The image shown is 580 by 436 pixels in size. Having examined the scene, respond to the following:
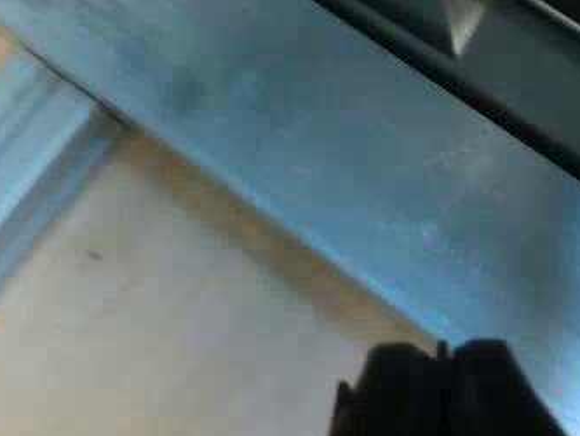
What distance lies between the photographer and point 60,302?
31.8 centimetres

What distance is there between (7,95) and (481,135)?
138mm

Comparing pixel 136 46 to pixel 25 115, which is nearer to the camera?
pixel 136 46

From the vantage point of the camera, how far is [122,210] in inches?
12.73

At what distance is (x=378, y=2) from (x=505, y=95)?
4.0 cm

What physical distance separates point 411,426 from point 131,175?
0.238m

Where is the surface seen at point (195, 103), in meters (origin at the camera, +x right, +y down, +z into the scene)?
(-0.024, -0.029, 0.270)

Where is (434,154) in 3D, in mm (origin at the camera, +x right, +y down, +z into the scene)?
(35, -16, 256)

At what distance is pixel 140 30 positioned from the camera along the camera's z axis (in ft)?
0.911

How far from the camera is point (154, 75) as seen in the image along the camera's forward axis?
0.900 ft

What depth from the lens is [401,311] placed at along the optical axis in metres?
0.249

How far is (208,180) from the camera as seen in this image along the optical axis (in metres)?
0.320

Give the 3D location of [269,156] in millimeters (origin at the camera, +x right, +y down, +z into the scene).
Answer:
(-5, -15, 264)

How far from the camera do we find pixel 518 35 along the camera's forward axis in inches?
10.08

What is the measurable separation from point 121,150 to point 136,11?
0.184 feet

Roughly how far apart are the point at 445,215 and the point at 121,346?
0.112 m

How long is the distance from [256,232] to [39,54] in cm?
7.8

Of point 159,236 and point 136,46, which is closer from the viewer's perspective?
point 136,46

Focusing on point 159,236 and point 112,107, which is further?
point 159,236

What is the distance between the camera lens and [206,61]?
0.273 m

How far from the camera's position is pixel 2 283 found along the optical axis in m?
0.315
